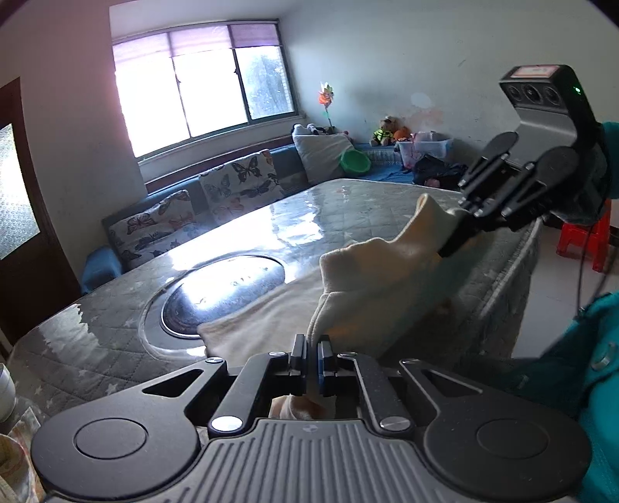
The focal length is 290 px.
Between the surface at 305,180 and the surface at 102,369, the one that lies farther from the camera is the surface at 305,180.
Of the surface at 219,163 and the surface at 150,377, the more distant from the viewpoint is the surface at 219,163.
The estimated depth of the surface at 127,141 from the camera is 1.61 metres.
